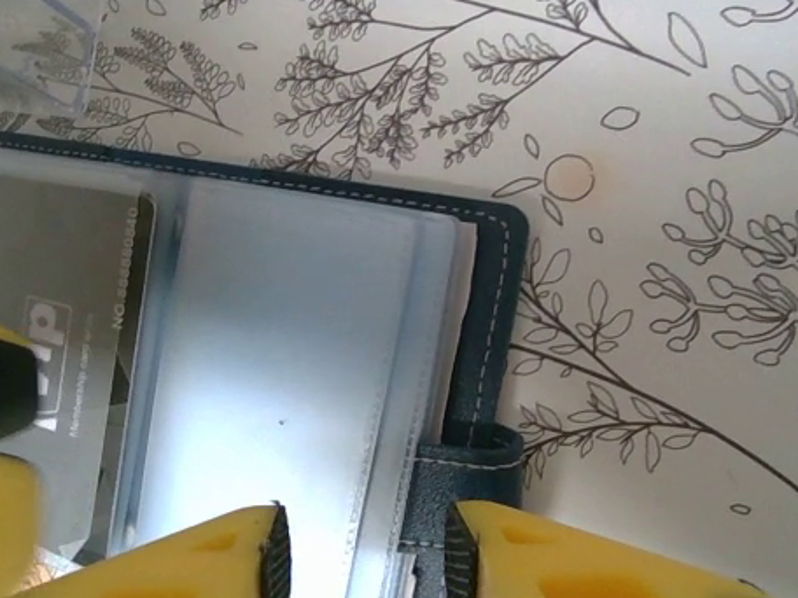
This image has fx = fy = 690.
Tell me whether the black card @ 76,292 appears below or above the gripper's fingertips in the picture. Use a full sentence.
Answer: In the picture, the black card @ 76,292 is above the gripper's fingertips.
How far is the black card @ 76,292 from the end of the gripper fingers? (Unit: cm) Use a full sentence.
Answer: The distance from the fingertips to the black card @ 76,292 is 9.9 cm.
